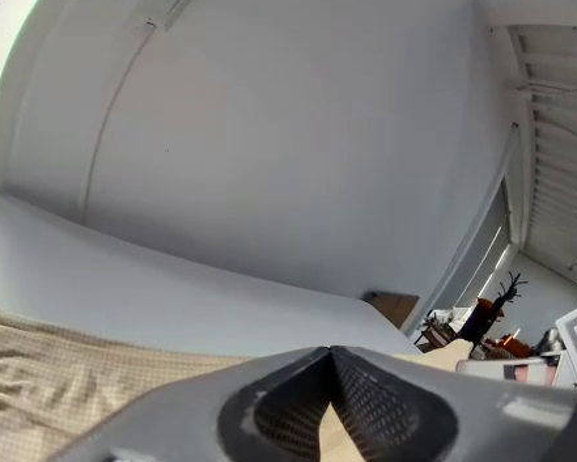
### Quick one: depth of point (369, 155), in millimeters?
Estimated at 600 millimeters.

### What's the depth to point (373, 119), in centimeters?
The depth is 55.6 centimeters.

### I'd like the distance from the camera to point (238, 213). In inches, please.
Maybe 20.8 inches.

